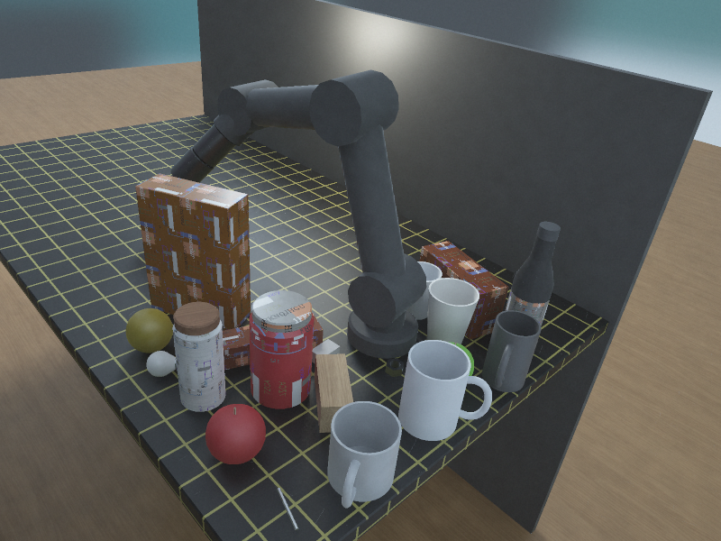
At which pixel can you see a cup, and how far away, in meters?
(450,316), 0.868 meters

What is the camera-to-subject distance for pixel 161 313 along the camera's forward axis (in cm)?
84.6

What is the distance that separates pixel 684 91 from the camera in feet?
2.751

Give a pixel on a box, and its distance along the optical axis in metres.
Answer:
(196, 246), 0.852 metres

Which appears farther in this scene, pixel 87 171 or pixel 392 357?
pixel 87 171

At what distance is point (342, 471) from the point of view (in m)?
0.654

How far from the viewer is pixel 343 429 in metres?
0.706

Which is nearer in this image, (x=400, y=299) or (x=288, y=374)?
(x=288, y=374)

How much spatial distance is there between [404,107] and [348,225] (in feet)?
0.939

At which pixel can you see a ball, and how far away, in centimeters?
(149, 330), 82.0 centimeters

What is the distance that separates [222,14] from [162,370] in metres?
1.210

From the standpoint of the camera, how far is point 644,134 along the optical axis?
2.944ft

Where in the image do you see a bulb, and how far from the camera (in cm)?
(160, 363), 79.6 cm

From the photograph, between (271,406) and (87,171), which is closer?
(271,406)

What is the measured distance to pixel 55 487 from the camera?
1365mm

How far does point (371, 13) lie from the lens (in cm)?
122.4

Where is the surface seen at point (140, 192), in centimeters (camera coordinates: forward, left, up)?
(83.9, 32.7, 11.6)

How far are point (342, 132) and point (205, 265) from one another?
0.971 feet

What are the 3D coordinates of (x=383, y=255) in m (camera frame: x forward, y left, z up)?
(0.833, -0.034, 0.022)

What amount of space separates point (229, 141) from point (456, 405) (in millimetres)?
656

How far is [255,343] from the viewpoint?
0.732 metres
